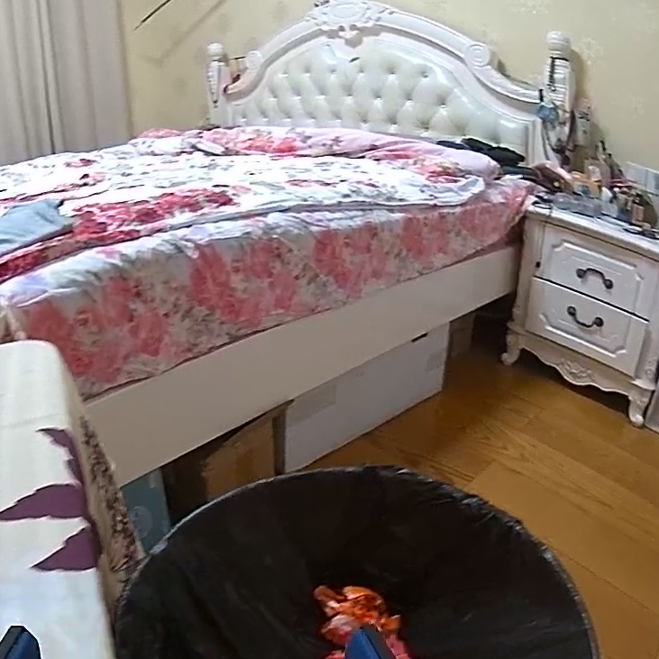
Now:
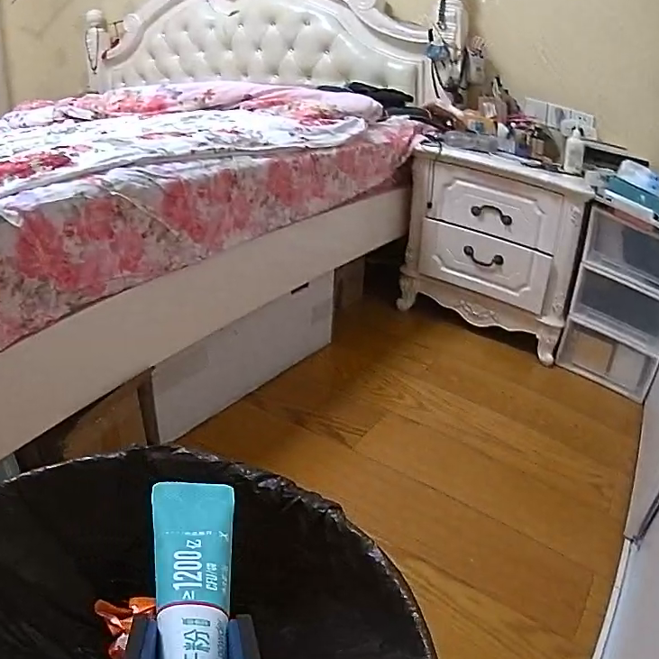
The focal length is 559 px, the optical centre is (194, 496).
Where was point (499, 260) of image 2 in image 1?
[600, 321]
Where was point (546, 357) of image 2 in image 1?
[637, 418]
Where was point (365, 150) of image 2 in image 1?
[484, 209]
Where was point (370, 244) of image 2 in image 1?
[483, 299]
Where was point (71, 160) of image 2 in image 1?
[233, 200]
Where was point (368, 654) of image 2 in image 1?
[540, 629]
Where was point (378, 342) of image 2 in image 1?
[484, 394]
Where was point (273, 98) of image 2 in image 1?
[398, 151]
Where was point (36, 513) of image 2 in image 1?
[283, 510]
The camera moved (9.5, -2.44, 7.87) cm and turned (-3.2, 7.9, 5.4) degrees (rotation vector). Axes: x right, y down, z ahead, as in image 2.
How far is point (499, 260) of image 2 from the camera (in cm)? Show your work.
Match in image 1: (600, 321)
Lens distortion: too large to triangulate
Estimated depth ≈ 129.6 cm
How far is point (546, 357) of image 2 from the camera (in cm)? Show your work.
Match in image 1: (637, 418)
Lens distortion: too large to triangulate
Estimated depth ≈ 136.0 cm
